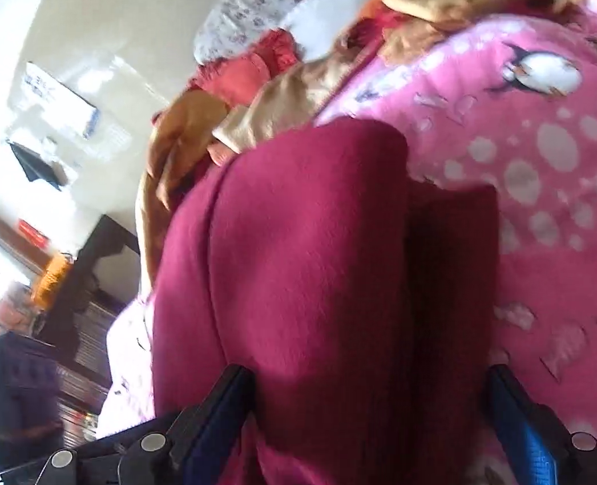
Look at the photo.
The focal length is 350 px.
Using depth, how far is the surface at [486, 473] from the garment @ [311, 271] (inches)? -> 3.5 in
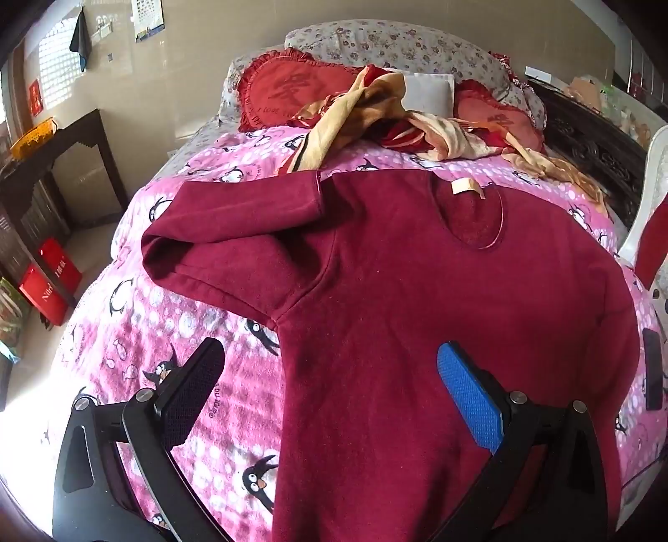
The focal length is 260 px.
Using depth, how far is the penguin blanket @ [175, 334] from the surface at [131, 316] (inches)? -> 2.3 in
